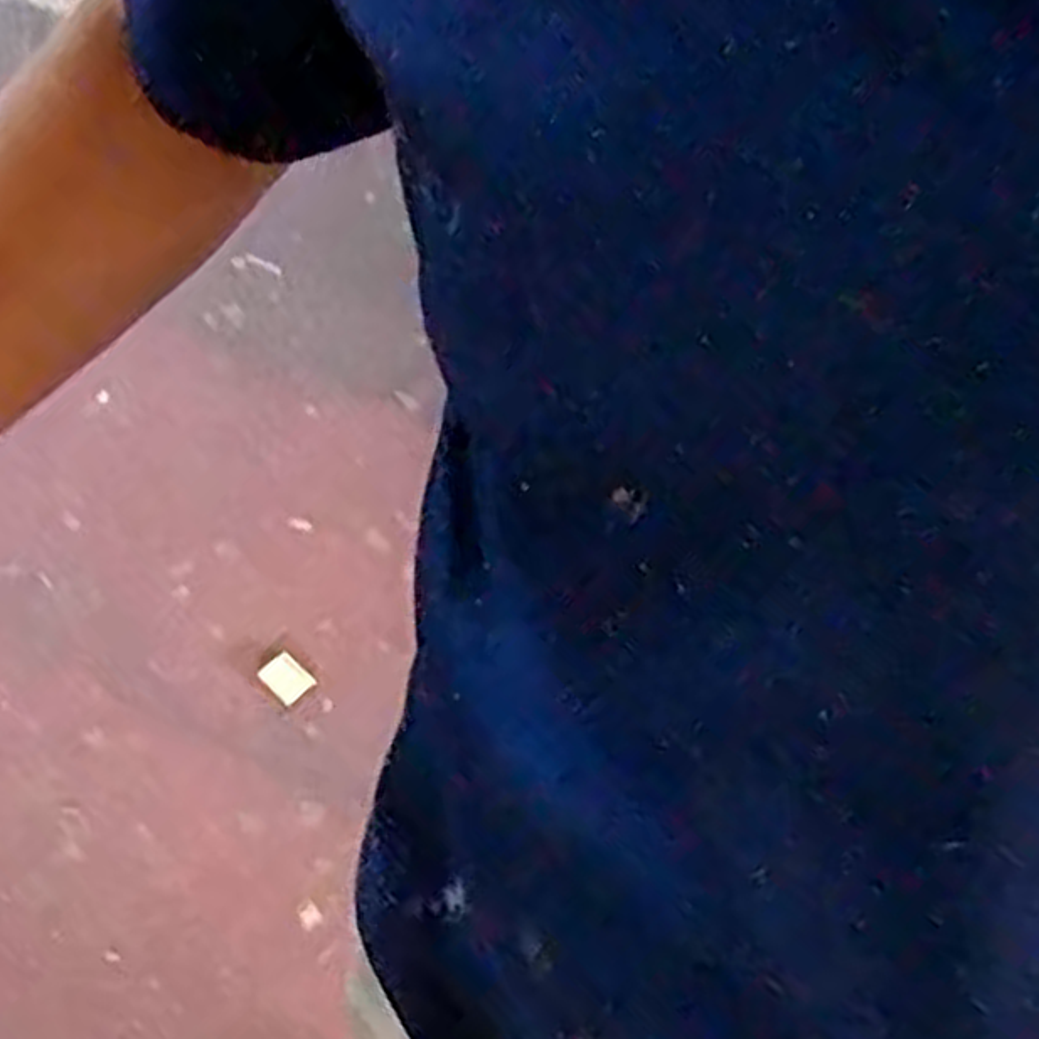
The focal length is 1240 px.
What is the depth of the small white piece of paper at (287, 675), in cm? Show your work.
Edge pixels: (269, 659), (304, 695)
Real span ≈ 6.6 cm
Span in the image = √((304 - 269)² + (695 - 659)²) = 50 px
Depth = focal length · real span / span in the image = 1240 · 6.6 / 50 = 163.7 cm
